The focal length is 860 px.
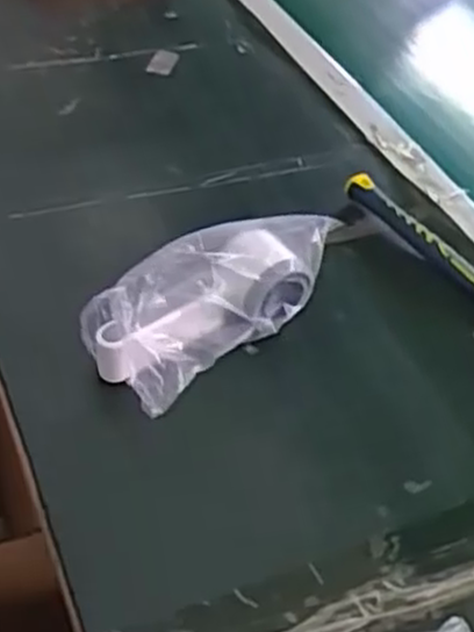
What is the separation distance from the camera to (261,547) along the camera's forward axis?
522mm

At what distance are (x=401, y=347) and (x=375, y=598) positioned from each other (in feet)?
0.703

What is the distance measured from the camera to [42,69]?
2.842 ft

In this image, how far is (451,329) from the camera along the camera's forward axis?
0.668 meters

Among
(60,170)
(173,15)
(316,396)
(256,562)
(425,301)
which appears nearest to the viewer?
(256,562)

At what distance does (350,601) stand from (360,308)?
253 mm

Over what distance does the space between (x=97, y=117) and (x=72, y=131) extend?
0.089ft

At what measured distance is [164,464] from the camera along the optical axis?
556 millimetres

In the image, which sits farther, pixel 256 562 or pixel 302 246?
pixel 302 246

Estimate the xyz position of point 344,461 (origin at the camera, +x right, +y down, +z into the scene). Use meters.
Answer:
(0.071, 0.096, 0.576)

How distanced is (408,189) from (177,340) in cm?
30.8

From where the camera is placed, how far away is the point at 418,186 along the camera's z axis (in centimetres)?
81.5

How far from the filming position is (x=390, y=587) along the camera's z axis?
1.671ft

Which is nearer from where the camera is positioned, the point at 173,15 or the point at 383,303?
the point at 383,303

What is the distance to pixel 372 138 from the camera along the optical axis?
0.853 meters

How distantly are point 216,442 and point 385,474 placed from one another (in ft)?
0.369

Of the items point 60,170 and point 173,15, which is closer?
point 60,170

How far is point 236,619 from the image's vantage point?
19.14 inches

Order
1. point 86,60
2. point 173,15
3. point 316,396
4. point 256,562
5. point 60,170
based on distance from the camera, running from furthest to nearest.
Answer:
point 173,15, point 86,60, point 60,170, point 316,396, point 256,562

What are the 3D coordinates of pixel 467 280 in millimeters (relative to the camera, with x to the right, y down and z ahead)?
(183, -28, 692)

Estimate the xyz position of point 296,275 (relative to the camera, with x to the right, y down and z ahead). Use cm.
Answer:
(4.3, -2.9, 61.8)

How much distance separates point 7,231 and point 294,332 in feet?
0.838

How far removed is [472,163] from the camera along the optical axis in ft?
6.875
